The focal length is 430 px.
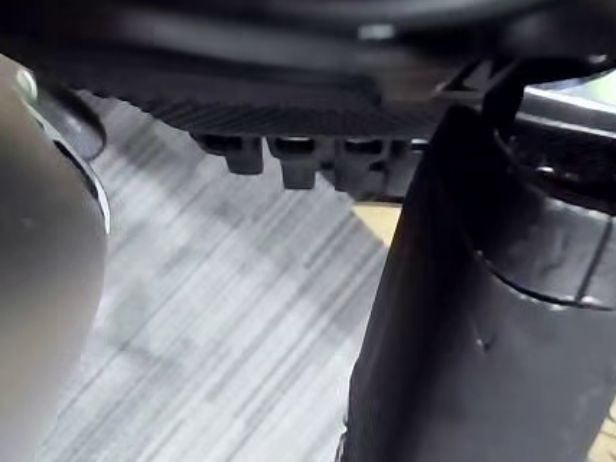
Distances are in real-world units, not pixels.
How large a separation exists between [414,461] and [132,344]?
70.9 cm

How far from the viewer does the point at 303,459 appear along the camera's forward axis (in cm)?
81.3

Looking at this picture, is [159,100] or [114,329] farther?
[114,329]

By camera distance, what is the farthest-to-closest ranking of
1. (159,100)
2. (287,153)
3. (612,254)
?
(287,153) → (159,100) → (612,254)

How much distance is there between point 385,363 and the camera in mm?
64

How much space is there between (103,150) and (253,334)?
1.180ft

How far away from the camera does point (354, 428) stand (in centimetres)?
7.5

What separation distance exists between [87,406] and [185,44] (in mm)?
771

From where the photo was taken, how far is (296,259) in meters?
0.749

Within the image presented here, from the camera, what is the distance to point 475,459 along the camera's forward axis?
0.057 m

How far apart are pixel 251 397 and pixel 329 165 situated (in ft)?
2.392

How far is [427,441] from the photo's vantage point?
0.192 ft

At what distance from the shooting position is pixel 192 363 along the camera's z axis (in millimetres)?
724

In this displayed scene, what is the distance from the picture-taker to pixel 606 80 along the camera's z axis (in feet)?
0.157

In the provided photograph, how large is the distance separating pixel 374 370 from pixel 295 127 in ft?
0.145

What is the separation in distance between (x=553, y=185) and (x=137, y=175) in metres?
0.674

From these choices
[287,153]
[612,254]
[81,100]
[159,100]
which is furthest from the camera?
[81,100]

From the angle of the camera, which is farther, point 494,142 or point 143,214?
point 143,214

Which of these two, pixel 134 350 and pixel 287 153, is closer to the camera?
pixel 287 153

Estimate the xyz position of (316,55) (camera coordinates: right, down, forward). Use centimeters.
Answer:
(0.1, -1.9, 4.8)

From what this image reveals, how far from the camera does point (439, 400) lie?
0.056m

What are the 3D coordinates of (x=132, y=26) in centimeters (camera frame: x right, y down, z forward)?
(-1.8, -2.1, 4.8)

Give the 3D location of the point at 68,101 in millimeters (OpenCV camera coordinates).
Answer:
(-309, -166, 612)
